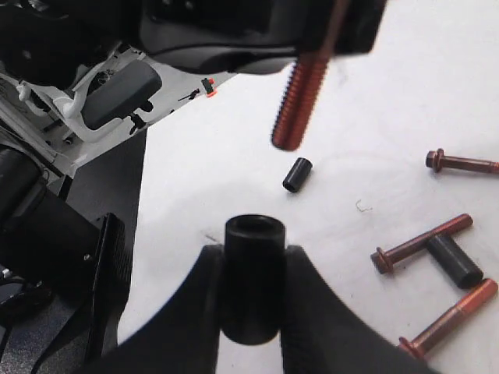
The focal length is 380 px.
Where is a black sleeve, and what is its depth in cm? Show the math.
Position in the image: (253, 273)
Endpoints: (249, 345), (257, 214)
Apparent size = √((257 − 249)² + (345 − 214)²) = 131 px
Actual size ≈ 3.7 cm
Depth = focal length × actual size / apparent size = 380 × 3.7 / 131 = 10.7 cm
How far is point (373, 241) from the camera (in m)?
0.299
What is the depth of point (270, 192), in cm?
40.0
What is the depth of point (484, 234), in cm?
26.2
